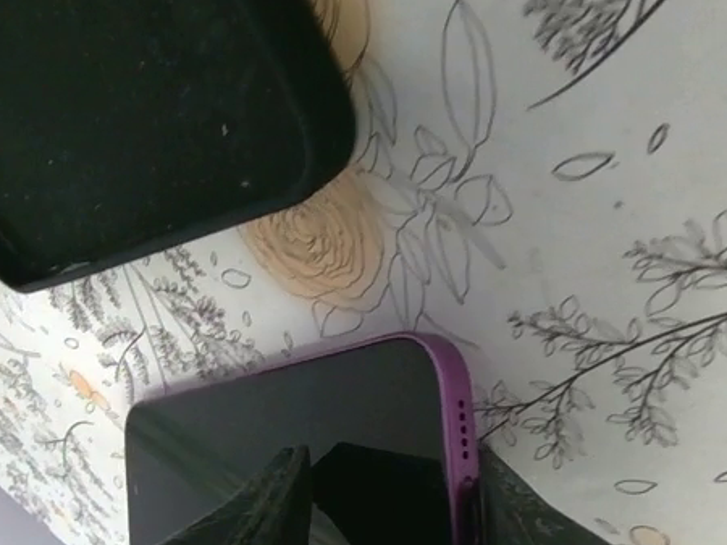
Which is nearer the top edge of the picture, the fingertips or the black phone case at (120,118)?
The black phone case at (120,118) is closer to the top edge than the fingertips.
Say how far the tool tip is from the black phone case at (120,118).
91 millimeters in a straight line.
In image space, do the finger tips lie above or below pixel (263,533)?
The finger tips appear above pixel (263,533) in the camera image.
